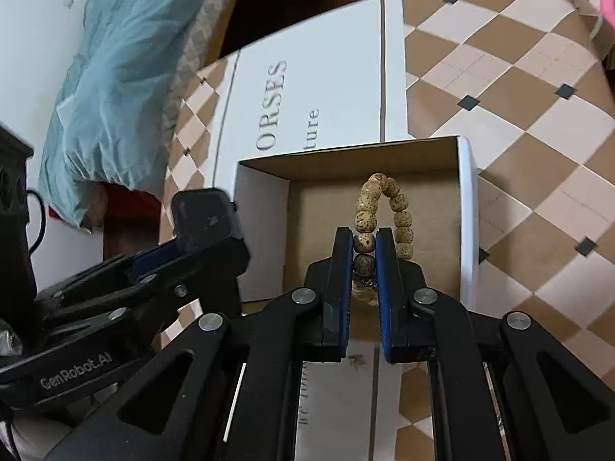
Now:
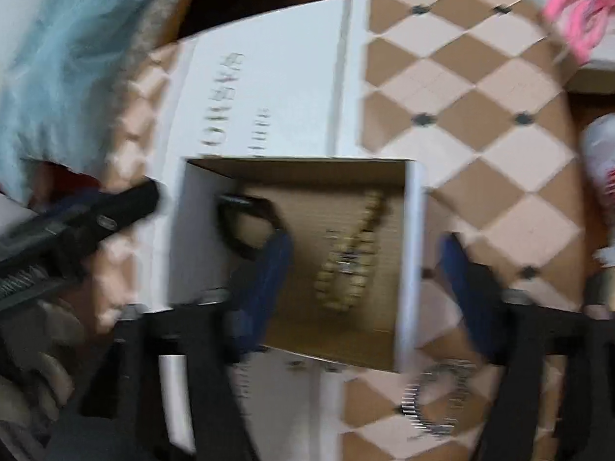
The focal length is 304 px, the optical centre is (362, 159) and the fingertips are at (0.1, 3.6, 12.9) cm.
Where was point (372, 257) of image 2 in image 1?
[427, 243]
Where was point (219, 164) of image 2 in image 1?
[273, 163]
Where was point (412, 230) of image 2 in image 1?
[468, 208]
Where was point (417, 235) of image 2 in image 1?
[473, 214]
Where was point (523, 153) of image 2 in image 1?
[568, 126]
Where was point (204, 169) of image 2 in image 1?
[259, 171]
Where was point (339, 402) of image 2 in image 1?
[399, 395]
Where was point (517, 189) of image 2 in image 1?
[566, 162]
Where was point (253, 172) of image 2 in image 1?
[305, 169]
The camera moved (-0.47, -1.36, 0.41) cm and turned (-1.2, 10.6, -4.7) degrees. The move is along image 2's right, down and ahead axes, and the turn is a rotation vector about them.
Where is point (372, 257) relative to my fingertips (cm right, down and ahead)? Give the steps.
In image 1: (427, 243)
Lens distortion: small
With the camera's turn undone = (427, 243) rotated by (1.2, -10.6, 4.7) degrees = (363, 237)
Disparity in y = 237 - 257 = -20 px
Pixels from centre = 237 - 159 = 78 px
Depth = (focal length · move down - pixels from centre · move ahead) / disparity = (304 · (-1.36) - 78 · 0.41) / (-20) = (-413.44 - 31.98) / (-20) = -445.42 / (-20) = 22.3 cm
Right of the camera ≈ 0.7 cm
Down from the camera ≈ 7.5 cm
Offset = (right, down, depth) - fingertips = (0.7, 7.5, 22.3) - (0.1, 3.6, 12.9) = (0.6, 3.9, 9.4) cm
Would closing now pinch that exact spot? no
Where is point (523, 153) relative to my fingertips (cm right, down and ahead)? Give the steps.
In image 1: (568, 126)
Lens distortion: too large to triangulate
Depth ≈ 21.5 cm
Right of the camera ≈ 12.6 cm
Down from the camera ≈ -0.4 cm
Offset = (right, down, depth) - fingertips = (12.6, -0.4, 21.5) - (0.1, 3.6, 12.9) = (12.5, -4.0, 8.6) cm
Would closing now pinch that exact spot? no
